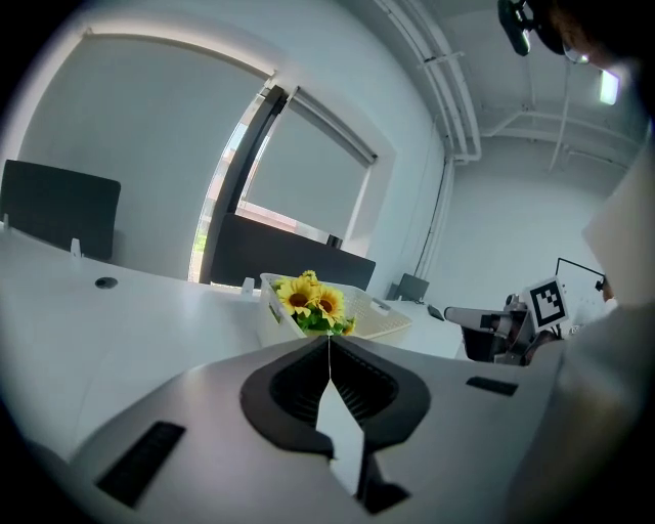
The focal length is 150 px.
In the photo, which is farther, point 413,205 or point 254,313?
point 413,205

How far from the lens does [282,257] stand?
0.542 meters

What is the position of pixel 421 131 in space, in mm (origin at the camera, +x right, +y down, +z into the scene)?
(857, -1190, 1037)

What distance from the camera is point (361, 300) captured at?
0.523 m

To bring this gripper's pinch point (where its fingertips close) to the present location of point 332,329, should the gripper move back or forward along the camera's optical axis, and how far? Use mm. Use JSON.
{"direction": "forward", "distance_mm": 154}

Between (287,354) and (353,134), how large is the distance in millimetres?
1163

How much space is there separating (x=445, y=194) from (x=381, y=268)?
1.416 m

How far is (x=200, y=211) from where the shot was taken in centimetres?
49.3

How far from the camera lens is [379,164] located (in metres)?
0.970

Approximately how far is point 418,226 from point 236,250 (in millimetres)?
1512

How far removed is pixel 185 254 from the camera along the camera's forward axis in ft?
1.627

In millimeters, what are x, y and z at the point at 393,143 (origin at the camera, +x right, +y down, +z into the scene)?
(442, -788, 843)

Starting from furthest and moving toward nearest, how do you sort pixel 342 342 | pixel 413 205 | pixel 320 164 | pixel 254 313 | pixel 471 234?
1. pixel 471 234
2. pixel 413 205
3. pixel 320 164
4. pixel 254 313
5. pixel 342 342

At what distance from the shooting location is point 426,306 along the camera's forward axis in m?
1.452

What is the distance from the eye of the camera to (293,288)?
295 millimetres

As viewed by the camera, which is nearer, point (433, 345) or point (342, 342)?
point (342, 342)

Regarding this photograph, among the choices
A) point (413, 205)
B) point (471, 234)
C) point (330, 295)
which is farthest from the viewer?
point (471, 234)

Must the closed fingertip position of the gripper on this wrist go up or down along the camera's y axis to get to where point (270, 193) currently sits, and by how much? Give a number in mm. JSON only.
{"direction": "up", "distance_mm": 380}

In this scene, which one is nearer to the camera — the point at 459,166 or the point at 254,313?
the point at 254,313

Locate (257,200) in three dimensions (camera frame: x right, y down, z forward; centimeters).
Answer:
(-33.0, -28.8, 66.3)

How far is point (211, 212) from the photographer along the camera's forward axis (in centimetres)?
59.2

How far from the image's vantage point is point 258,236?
47.2cm

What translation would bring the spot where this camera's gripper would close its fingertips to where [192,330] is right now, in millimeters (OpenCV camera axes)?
(-290, 92, 138)

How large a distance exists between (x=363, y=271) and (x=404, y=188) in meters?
0.754

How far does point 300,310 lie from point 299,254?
1.135 ft

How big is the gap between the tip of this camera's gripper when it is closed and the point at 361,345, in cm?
2.5

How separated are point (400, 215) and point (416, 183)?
0.380 meters
